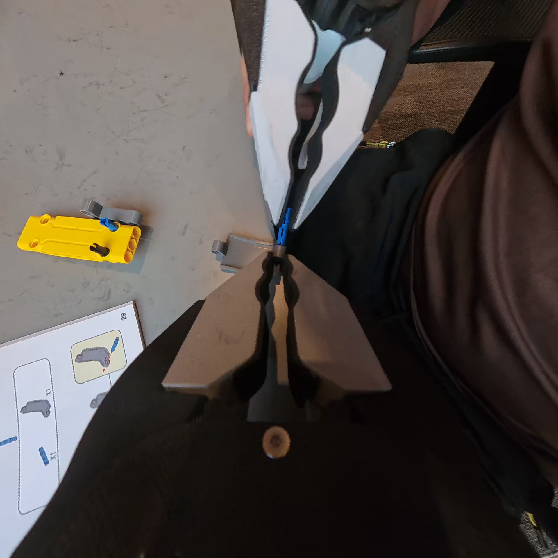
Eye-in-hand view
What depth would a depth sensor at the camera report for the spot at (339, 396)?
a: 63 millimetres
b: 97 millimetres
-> a
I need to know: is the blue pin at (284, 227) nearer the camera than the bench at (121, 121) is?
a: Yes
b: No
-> a
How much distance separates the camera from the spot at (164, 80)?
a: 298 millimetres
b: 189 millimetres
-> b
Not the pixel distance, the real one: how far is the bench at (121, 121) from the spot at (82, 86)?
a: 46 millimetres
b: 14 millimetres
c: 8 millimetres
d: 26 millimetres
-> a
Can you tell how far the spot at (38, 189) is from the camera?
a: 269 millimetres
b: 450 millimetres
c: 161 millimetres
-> c
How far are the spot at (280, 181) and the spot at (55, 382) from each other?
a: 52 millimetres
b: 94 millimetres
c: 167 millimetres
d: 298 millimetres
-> c
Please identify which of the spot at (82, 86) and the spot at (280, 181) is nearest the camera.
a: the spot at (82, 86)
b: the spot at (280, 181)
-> b
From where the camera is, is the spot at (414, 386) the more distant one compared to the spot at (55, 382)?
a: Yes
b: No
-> b
